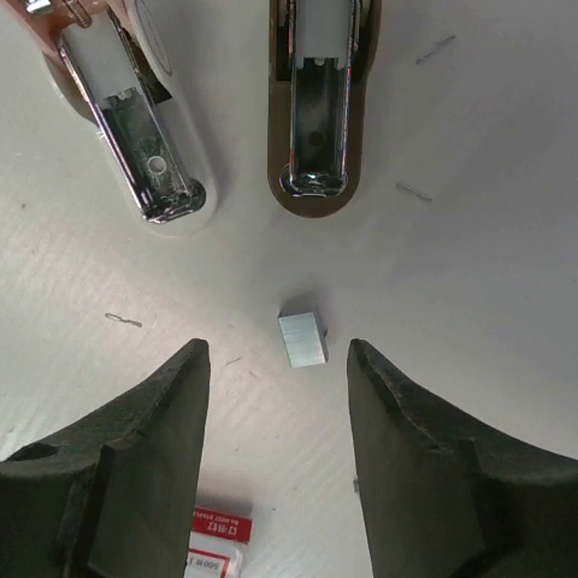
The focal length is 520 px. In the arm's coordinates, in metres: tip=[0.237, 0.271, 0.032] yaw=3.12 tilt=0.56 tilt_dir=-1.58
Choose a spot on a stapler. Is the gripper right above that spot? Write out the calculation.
Stapler: pixel (323, 30)
Where the gripper would land: (278, 317)
Offset right in the image: about 0.011 m
Offset up in the image: about 0.084 m
Image right, in the arm's axes = (cos(yaw), sin(yaw)) = (cos(3.12), sin(3.12)) = (-1.000, 0.022)
Image up, in the arm's axes = (-sin(yaw), cos(yaw)) = (-0.022, -1.000)
Move = offset right * image right + offset up * image up = 0.011 * (-1.000, 0.022) + 0.084 * (-0.022, -1.000) = (-0.013, -0.084) m
New position = tip + move = (0.237, 0.271) + (-0.013, -0.084) = (0.224, 0.187) m
Length of the move = sqrt((-0.013)^2 + (-0.084)^2) = 0.085 m
Lined up (within 0.02 m)? 0.085 >= 0.02, so no
